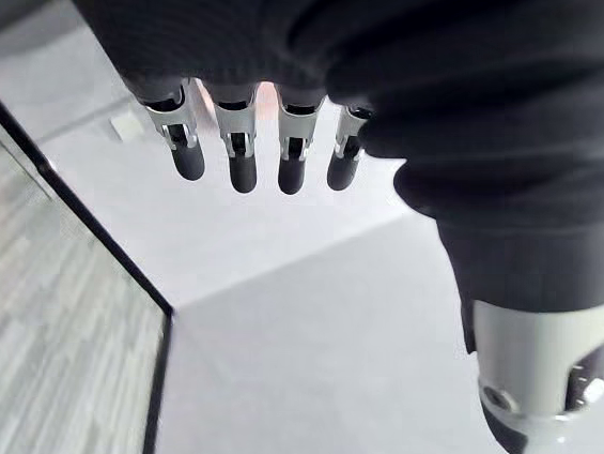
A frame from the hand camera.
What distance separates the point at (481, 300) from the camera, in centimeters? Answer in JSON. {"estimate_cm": 10.6}
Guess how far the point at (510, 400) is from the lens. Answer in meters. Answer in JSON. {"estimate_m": 0.121}
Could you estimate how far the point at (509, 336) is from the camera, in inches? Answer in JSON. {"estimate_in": 4.2}
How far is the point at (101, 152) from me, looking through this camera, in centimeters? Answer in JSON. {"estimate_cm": 110.8}
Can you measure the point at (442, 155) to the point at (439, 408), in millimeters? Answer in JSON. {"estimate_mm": 992}
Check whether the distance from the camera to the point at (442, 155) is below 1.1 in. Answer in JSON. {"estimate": false}
